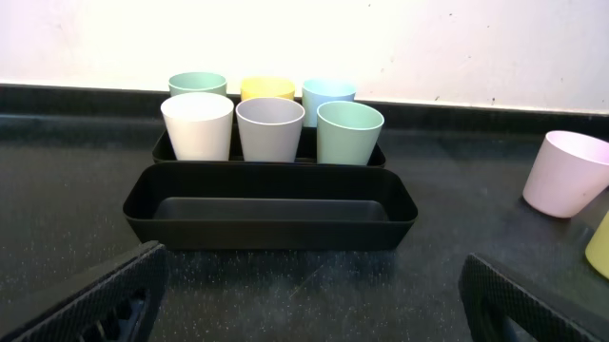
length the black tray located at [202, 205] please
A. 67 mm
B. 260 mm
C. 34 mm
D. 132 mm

B. 260 mm

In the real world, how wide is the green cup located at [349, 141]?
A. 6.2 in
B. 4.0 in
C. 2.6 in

C. 2.6 in

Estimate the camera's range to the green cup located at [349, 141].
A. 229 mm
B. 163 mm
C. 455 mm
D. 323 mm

D. 323 mm

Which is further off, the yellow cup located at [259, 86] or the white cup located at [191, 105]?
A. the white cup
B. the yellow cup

B. the yellow cup

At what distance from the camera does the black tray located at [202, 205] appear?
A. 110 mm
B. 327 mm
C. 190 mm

B. 327 mm

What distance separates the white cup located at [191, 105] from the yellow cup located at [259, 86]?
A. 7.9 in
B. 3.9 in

B. 3.9 in

